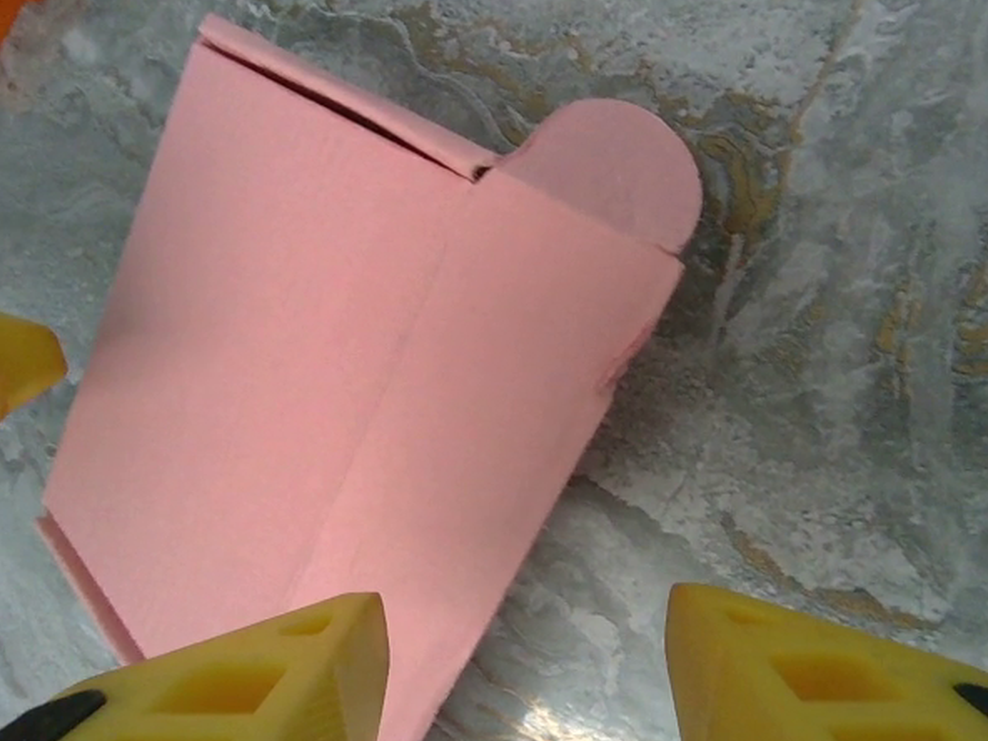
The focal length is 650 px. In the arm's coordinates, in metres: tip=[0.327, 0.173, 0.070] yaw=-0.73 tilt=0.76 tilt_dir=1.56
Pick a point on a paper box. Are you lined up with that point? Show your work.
Paper box: pixel (374, 322)
Where the gripper would land if lowered vertically: (658, 560)
Gap right in the image: about -0.040 m
Gap up in the image: about 0.050 m
Image right, in the arm's axes = (cos(yaw), sin(yaw)) = (cos(-0.73), sin(-0.73)) = (0.745, -0.667)
Image up, in the arm's axes = (-sin(yaw), cos(yaw)) = (0.667, 0.745)
Move = gap right * image right + gap up * image up = -0.040 * (0.745, -0.667) + 0.050 * (0.667, 0.745) = (0.004, 0.064) m
Goal = tip + move = (0.327, 0.173) + (0.004, 0.064) = (0.331, 0.237) m
Length of the move = sqrt(0.004^2 + 0.064^2) = 0.064 m
Lined up (within 0.02 m)? 0.064 >= 0.02, so no
